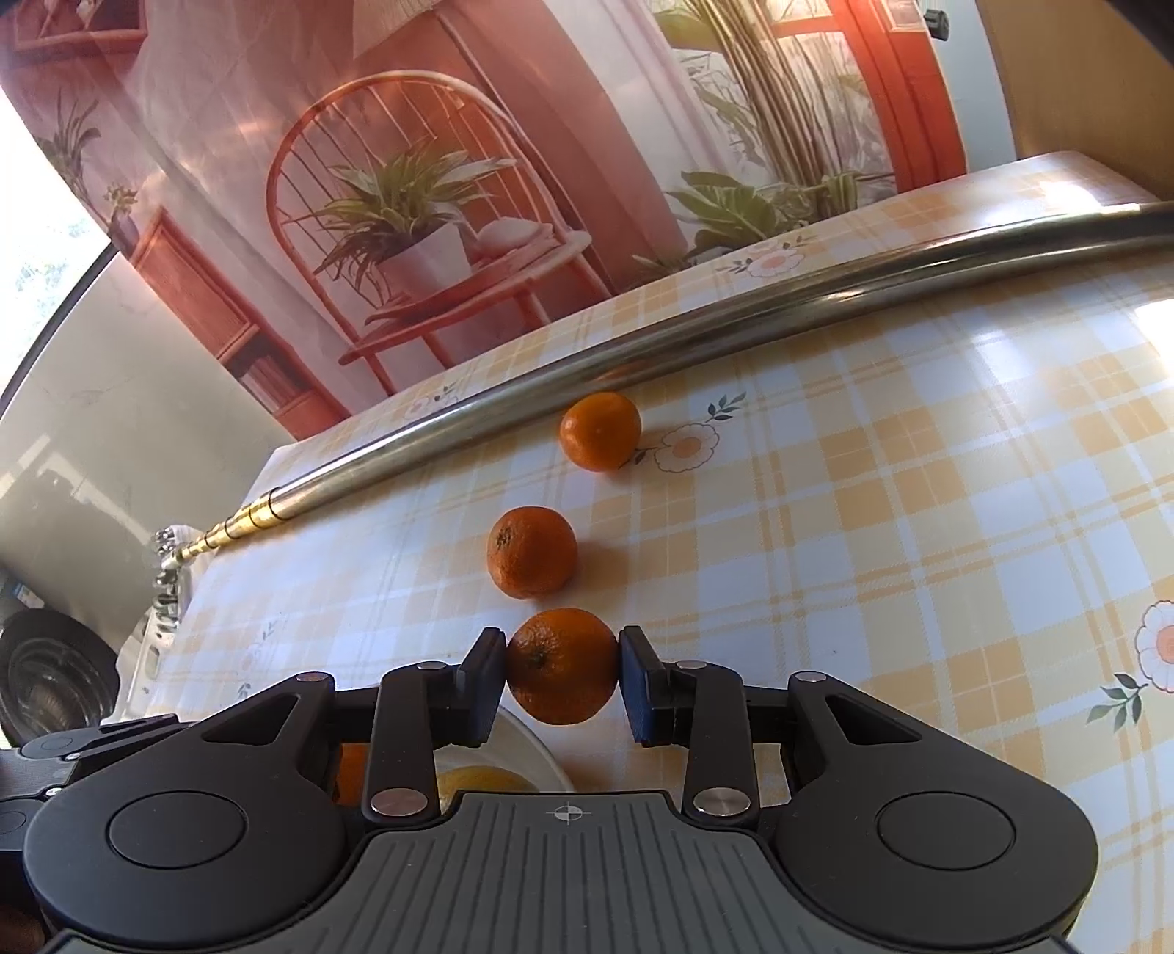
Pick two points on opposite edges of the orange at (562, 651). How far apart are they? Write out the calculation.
Real span: about 3.0 cm
Endpoints: (562, 608), (562, 724)
Span in pixels = 724 - 608 = 116 px
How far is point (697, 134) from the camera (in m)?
0.502
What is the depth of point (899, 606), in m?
0.148
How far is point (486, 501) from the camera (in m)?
0.300
